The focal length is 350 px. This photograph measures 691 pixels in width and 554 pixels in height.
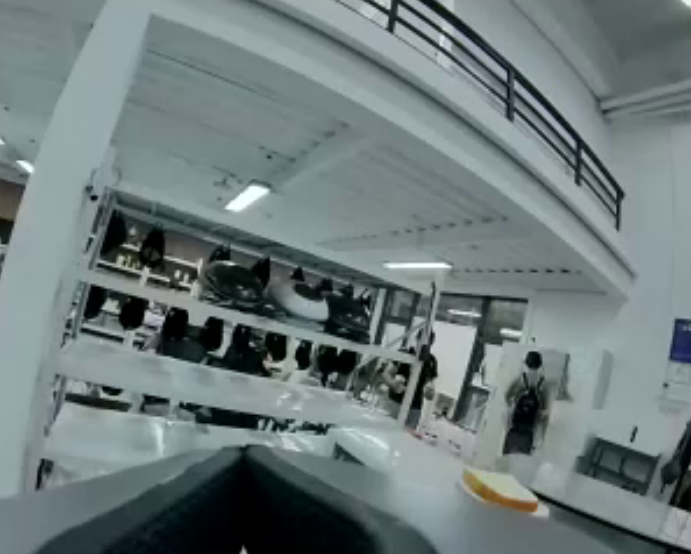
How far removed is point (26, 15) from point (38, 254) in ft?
5.756

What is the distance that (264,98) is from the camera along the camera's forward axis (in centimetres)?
222.4

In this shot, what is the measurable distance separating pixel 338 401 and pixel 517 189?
1.966 m

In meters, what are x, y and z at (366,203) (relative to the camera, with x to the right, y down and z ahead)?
(0.243, -0.802, 3.887)

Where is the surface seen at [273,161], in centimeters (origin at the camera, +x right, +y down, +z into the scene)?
(-65.4, -110.1, 319.0)

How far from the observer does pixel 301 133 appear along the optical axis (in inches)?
104.51

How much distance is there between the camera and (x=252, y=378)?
2122mm

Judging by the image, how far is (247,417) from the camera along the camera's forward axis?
2.251 meters

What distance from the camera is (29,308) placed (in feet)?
3.131

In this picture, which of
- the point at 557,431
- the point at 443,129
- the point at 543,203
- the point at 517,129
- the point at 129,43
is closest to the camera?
the point at 129,43

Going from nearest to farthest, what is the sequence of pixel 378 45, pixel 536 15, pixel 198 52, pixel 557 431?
pixel 198 52
pixel 378 45
pixel 536 15
pixel 557 431

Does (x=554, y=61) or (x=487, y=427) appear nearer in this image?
(x=554, y=61)

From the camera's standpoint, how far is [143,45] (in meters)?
1.302

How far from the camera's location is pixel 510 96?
9.219 ft

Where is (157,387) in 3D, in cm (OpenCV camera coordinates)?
(-80.8, 49.9, 135.0)

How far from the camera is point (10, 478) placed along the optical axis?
910 mm

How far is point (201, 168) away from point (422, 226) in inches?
105.97

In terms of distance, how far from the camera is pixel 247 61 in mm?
1535

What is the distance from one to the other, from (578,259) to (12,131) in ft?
20.536

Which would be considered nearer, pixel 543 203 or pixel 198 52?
pixel 198 52

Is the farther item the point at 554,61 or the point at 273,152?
the point at 554,61

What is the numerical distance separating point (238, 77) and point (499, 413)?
4536 mm

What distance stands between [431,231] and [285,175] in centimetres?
201.9
